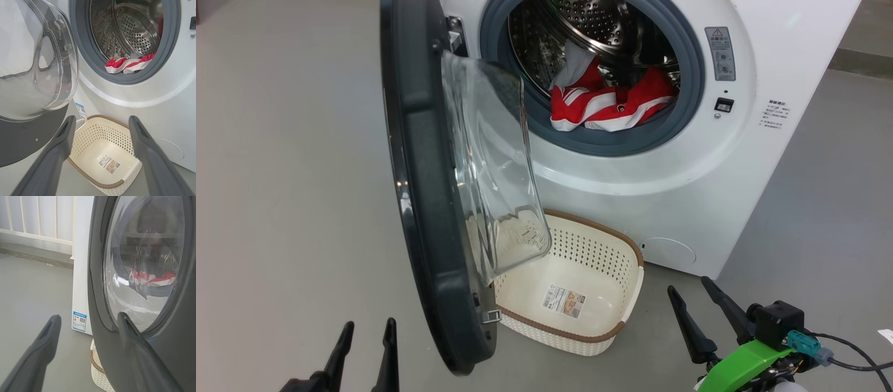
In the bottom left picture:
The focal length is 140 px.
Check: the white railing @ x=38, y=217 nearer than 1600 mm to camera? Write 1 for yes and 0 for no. 1
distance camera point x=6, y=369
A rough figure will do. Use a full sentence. In this image, the depth of point x=6, y=369 is roughly 481 mm.
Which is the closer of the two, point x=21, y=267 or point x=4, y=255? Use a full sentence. Between point x=21, y=267 and point x=4, y=255, the lens is nearest to point x=21, y=267.
